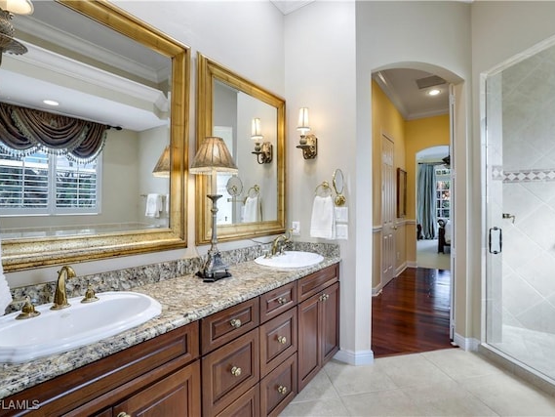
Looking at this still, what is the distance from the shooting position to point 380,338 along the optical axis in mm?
2733

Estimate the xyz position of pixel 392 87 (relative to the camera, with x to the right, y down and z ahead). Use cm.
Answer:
(183, -192, 439)

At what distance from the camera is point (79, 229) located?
1350 mm

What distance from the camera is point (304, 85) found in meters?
2.60

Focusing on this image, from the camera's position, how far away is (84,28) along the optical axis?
1373mm

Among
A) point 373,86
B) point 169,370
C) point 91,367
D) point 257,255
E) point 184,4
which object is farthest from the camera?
point 373,86

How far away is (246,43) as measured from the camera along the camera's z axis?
2.29 m

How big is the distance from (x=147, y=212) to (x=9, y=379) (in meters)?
1.01

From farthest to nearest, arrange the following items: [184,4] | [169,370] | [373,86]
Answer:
[373,86] > [184,4] > [169,370]

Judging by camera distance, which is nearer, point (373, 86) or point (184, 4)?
point (184, 4)

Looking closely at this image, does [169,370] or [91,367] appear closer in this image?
[91,367]

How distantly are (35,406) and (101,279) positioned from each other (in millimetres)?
676

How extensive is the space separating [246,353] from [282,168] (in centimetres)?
163

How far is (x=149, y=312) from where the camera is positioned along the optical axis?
3.54 ft

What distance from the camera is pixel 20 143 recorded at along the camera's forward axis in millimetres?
1191

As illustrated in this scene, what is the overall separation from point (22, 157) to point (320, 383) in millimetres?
2221

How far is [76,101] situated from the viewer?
1.35 metres

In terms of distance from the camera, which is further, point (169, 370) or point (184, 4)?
point (184, 4)

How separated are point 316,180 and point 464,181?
1.35 metres

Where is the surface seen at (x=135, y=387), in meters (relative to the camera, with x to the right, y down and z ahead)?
(-0.48, 0.60, 0.96)

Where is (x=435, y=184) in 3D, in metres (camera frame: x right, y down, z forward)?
(5.79, -0.89, 10.05)

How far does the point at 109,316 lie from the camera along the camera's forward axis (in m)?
1.22

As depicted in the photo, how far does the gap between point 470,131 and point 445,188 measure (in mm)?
8647
